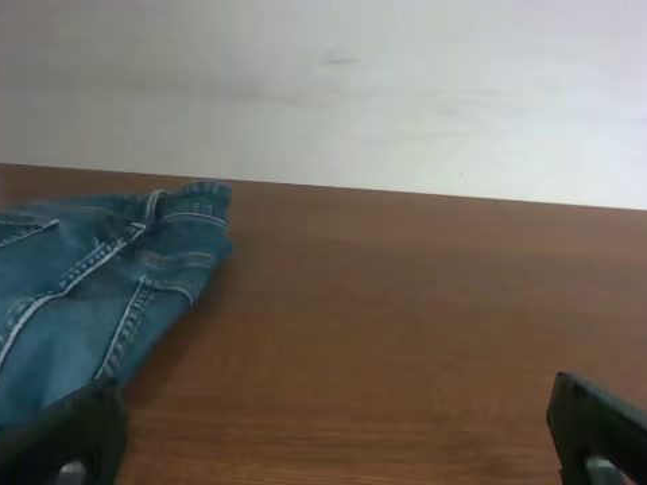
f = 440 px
Tell me whether the fabric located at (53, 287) is left or right of the end effector.
Answer:
Left.
With 300 mm more along my pointing direction, would I still be short of the fabric? Reply YES or NO.
Answer:
NO.
